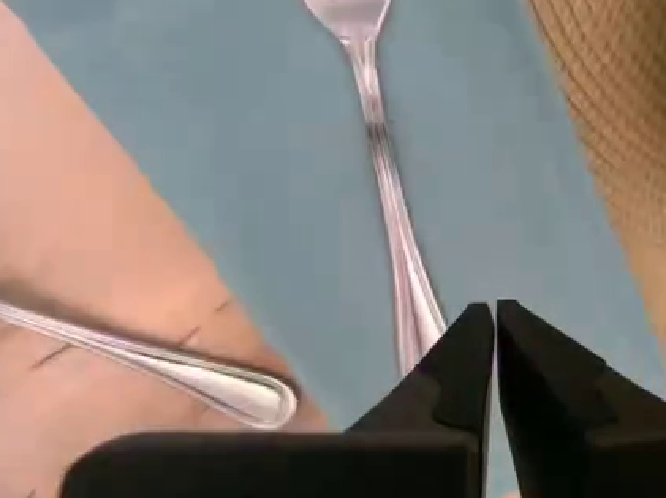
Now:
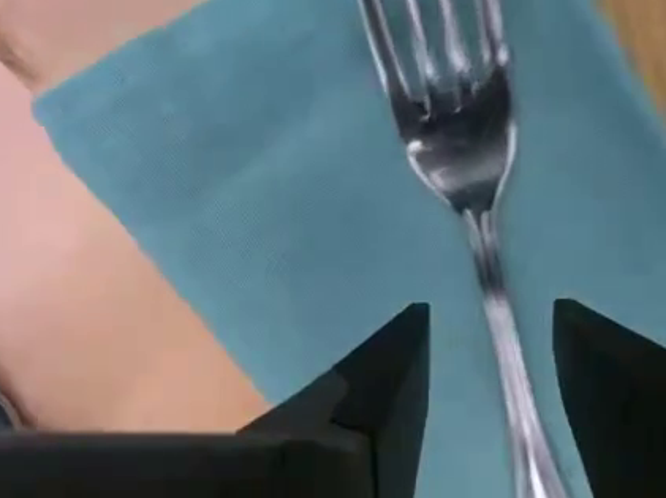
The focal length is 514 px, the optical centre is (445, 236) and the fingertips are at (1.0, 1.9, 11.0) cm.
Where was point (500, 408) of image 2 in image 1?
[382, 236]
